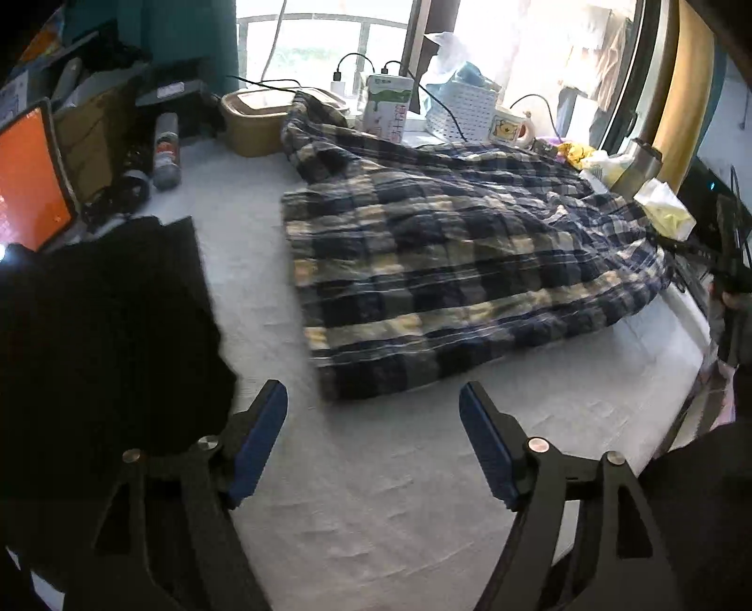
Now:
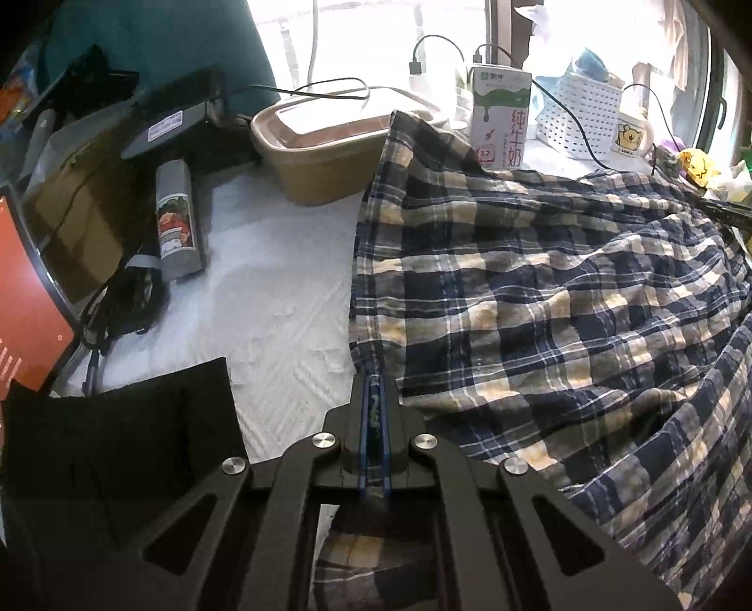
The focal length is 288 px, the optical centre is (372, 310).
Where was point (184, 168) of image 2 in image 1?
[176, 119]
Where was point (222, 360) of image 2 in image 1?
[189, 217]
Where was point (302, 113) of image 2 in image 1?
[256, 97]
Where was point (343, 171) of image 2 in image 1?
[275, 134]
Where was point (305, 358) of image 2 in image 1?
[242, 214]
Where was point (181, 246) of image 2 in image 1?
[171, 162]
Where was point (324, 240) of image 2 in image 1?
[258, 171]
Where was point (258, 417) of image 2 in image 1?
[209, 239]
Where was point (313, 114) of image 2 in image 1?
[264, 99]
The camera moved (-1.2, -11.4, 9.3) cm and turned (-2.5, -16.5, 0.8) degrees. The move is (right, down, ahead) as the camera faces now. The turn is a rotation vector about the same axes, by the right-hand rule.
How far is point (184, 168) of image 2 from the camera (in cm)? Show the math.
Same point in image 1: (176, 119)
Lens distortion: too large to triangulate
Depth by eye ≈ 16.2 cm
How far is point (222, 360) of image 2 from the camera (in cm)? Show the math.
Same point in image 1: (189, 217)
Lens distortion: too large to triangulate
Depth by eye ≈ 14.1 cm
